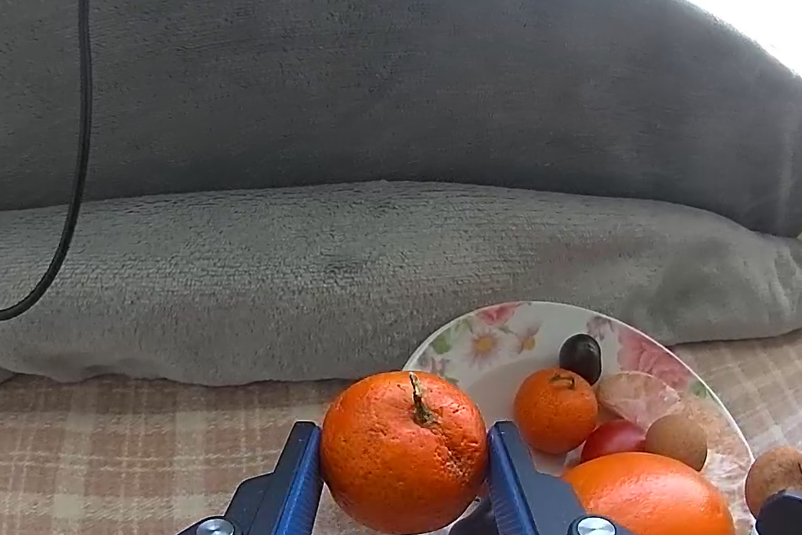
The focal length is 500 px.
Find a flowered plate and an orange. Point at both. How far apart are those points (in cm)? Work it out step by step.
Flowered plate: pixel (486, 350), depth ≈ 22.1 cm
Orange: pixel (404, 442), depth ≈ 10.5 cm
Gap in the image plane ≈ 3.7 cm
Depth gap = 22.1 - 10.5 = 11.6 cm
Distance = √(gap in the image plane² + depth gap²) = √(3.7² + 11.6²) = 12.2 cm
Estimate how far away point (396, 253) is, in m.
0.197
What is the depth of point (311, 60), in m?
0.169
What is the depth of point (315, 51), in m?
0.167
